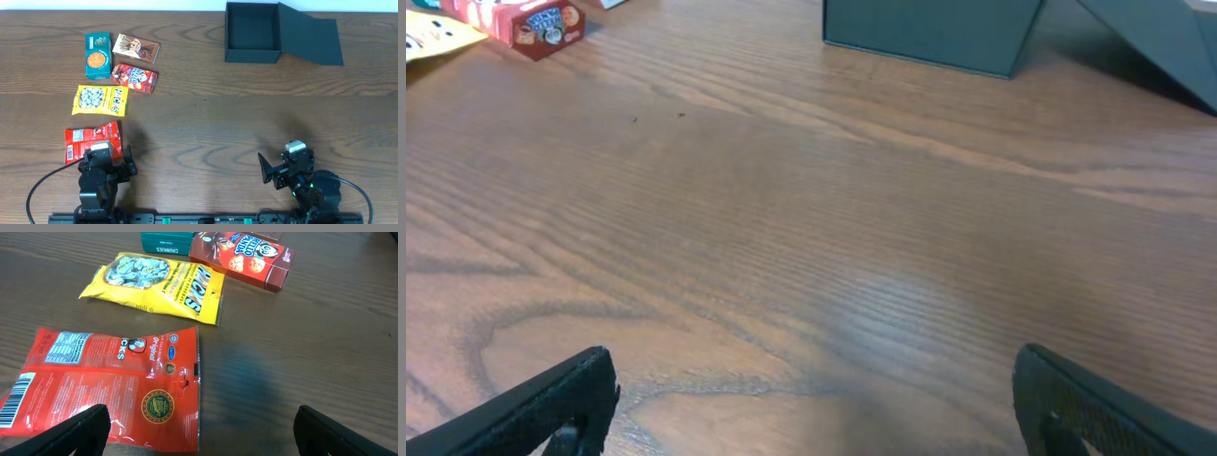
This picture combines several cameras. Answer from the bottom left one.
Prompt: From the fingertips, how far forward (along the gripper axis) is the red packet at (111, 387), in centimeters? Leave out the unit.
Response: 6.0

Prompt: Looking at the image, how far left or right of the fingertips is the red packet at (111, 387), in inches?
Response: left by 2.8

